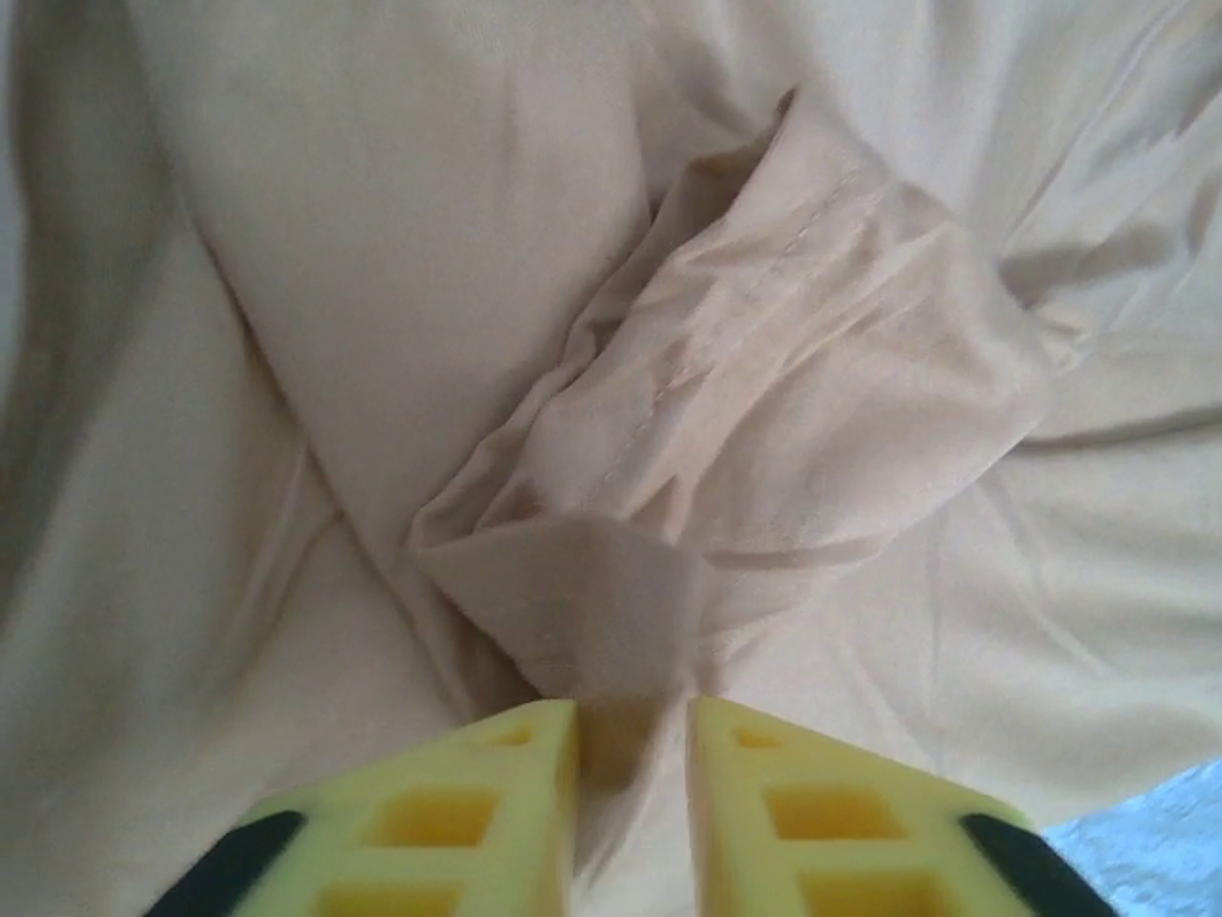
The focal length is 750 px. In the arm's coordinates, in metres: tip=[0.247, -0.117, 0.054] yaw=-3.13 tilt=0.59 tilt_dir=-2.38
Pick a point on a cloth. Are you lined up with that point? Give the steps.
Cloth: pixel (625, 358)
Where the gripper would land: (627, 738)
Gap right in the image ≈ 0.007 m
Gap up in the image ≈ 0.048 m
Image right, in the arm's axes = (cos(yaw), sin(yaw)) = (cos(-3.13), sin(-3.13)) = (-1.000, -0.012)
Image up, in the arm's axes = (-sin(yaw), cos(yaw)) = (0.012, -1.000)
Move = gap right × image right + gap up × image up = 0.007 × (-1.000, -0.012) + 0.048 × (0.012, -1.000) = (-0.006, -0.048) m
New position = tip + move = (0.247, -0.117) + (-0.006, -0.048) = (0.241, -0.165) m
Distance to move = √((-0.006)² + (-0.048)²) = 0.048 m
Lined up (within 0.02 m)? 0.048 ≥ 0.02, so no
